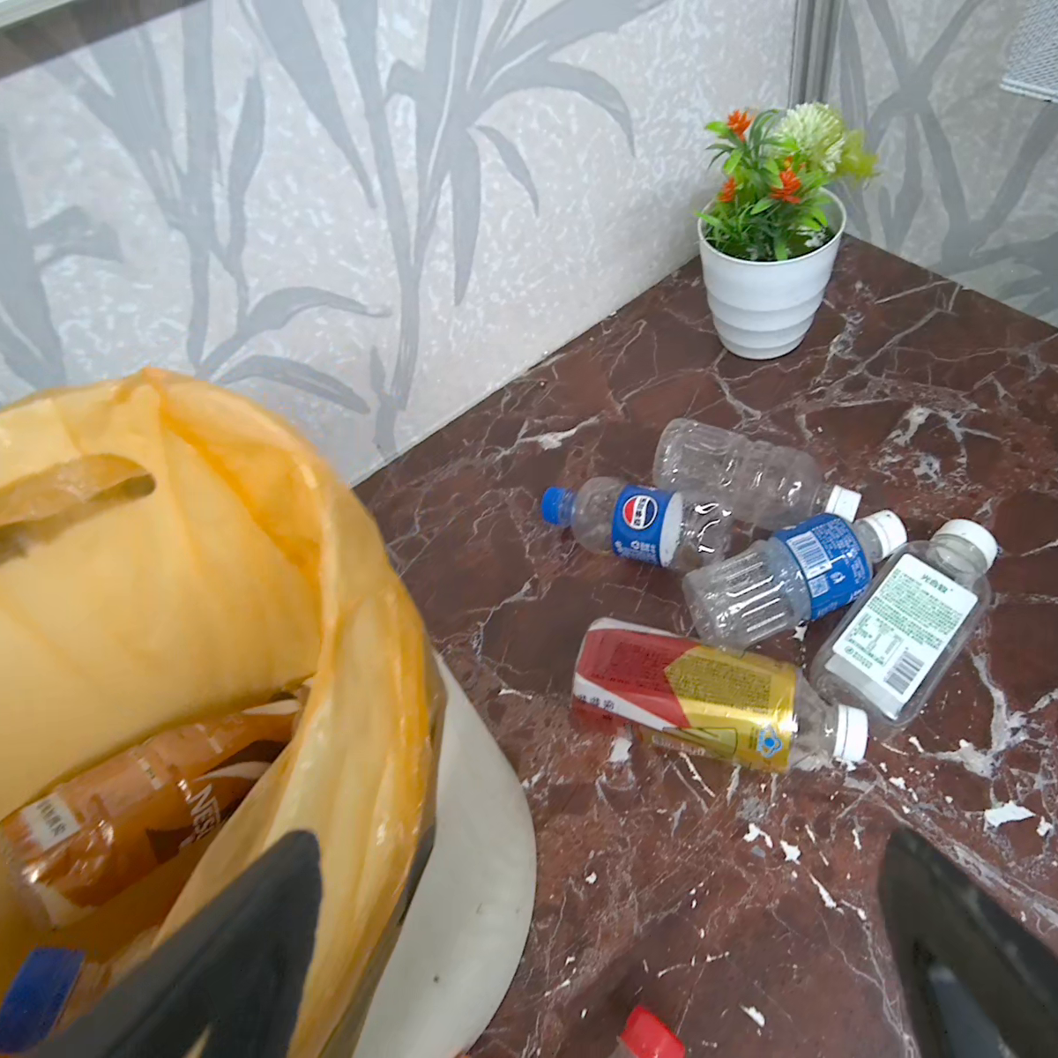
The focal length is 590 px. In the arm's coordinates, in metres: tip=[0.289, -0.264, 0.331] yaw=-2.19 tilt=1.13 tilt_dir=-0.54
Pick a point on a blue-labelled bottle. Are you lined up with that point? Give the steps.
Blue-labelled bottle: pixel (640, 523)
Spot straight below the gripper: (682, 972)
Error right in the picture ≈ -0.005 m
Error up in the picture ≈ 0.264 m
Picture right, in the arm's axes = (cos(yaw), sin(yaw)) = (cos(-2.19), sin(-2.19)) = (-0.580, -0.814)
Picture up, in the arm's axes = (-sin(yaw), cos(yaw)) = (0.814, -0.580)
Move = error right × picture right + error up × picture up = -0.005 × (-0.580, -0.814) + 0.264 × (0.814, -0.580) = (0.218, -0.149) m
Goal = tip + move = (0.289, -0.264) + (0.218, -0.149) = (0.507, -0.413) m
Length of the move = √(0.218² + (-0.149)²) = 0.264 m
Lined up (within 0.02 m)? 0.264 ≥ 0.02, so no
